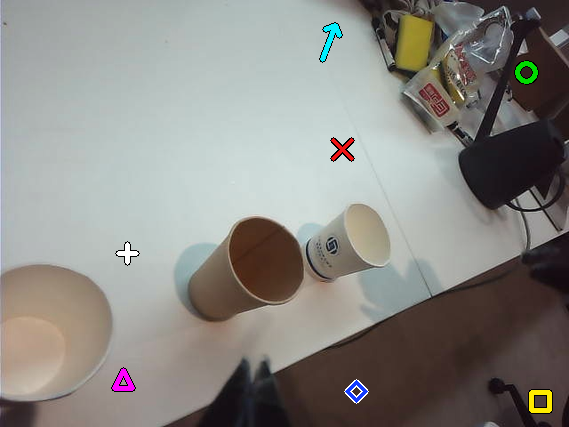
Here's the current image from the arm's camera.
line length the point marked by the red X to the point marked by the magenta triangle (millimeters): 441
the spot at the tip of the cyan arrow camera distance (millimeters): 789
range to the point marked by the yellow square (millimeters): 2077
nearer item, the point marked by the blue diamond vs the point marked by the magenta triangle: point marked by the magenta triangle
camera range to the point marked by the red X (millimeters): 625
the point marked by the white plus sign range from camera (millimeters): 351
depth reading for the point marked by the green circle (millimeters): 1153
